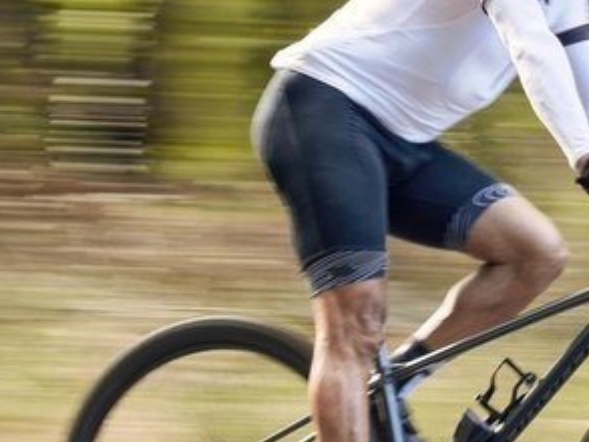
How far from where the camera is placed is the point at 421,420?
5.43 m

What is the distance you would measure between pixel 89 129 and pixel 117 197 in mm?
414

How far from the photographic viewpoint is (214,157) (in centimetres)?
896

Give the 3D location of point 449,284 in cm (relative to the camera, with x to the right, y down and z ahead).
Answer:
(60, 25, 828)

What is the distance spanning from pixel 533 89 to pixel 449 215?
46 cm

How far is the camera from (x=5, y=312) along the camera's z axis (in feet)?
27.5

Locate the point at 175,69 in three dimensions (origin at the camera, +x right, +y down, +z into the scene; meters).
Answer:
(-0.50, -0.64, 9.07)

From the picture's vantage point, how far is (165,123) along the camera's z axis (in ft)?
29.9

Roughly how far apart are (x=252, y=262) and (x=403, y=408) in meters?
3.88

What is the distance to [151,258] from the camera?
879 cm

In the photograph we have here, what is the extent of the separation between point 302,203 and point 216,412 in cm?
63

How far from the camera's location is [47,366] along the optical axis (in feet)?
25.6

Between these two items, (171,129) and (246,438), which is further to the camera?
(171,129)

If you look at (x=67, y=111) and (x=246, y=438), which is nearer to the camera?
(x=246, y=438)

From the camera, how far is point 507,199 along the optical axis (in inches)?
182

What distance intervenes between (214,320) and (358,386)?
414 mm

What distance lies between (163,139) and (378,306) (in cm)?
465

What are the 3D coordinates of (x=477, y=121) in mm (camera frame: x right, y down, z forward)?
(717, -391, 8369)

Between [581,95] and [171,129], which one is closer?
[581,95]

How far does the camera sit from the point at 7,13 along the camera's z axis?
960 centimetres

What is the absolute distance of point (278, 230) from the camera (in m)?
8.61
